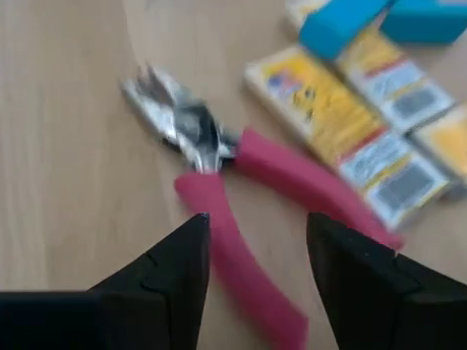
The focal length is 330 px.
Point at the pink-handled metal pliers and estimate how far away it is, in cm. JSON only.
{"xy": [176, 114], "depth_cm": 14.6}
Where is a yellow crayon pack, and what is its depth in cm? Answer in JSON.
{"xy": [368, 153], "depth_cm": 13.7}
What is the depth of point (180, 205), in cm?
13.5
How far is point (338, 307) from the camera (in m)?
0.082
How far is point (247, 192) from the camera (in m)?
0.140
